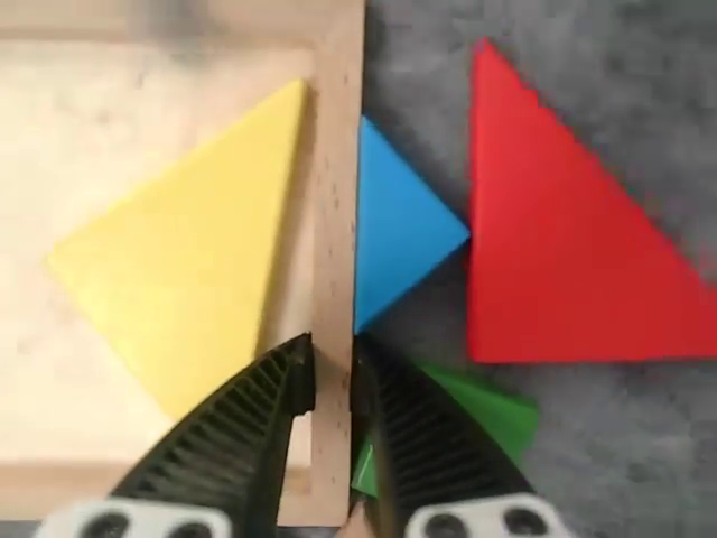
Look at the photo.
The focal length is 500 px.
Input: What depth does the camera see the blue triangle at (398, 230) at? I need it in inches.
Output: ~4.3 inches
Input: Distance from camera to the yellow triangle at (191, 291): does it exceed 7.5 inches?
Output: no
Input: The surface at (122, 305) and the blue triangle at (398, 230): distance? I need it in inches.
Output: ~2.5 inches
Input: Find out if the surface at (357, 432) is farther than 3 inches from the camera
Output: yes
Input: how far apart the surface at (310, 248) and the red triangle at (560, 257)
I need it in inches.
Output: ~2.2 inches
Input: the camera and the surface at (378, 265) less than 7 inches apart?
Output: yes
